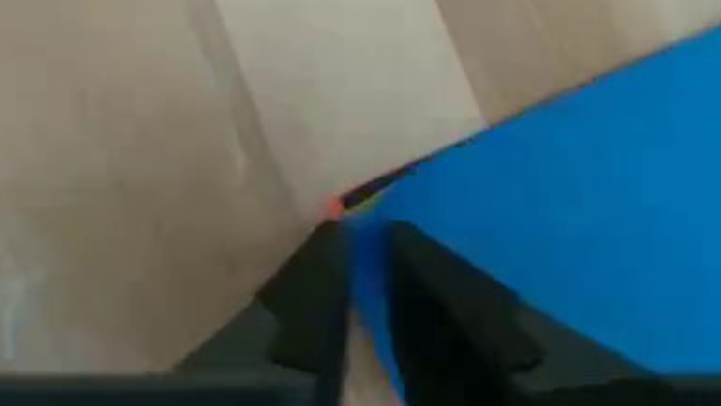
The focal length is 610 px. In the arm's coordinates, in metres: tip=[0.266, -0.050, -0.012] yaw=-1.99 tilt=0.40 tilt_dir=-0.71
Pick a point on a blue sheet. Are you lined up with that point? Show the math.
Blue sheet: pixel (680, 203)
Where the gripper would land: (371, 257)
Offset right in the image ≈ 0.063 m
Offset up in the image ≈ 0.009 m
Image right, in the arm's axes = (cos(yaw), sin(yaw)) = (cos(-1.99), sin(-1.99)) = (-0.407, -0.913)
Image up, in the arm's axes = (-sin(yaw), cos(yaw)) = (0.913, -0.407)
Move = offset right · image right + offset up · image up = 0.063 · (-0.407, -0.913) + 0.009 · (0.913, -0.407) = (-0.017, -0.061) m
Target = tip + move = (0.266, -0.050) + (-0.017, -0.061) = (0.249, -0.111) m
Length of the move = √((-0.017)² + (-0.061)²) = 0.063 m
Lined up (within 0.02 m)? 0.063 ≥ 0.02, so no
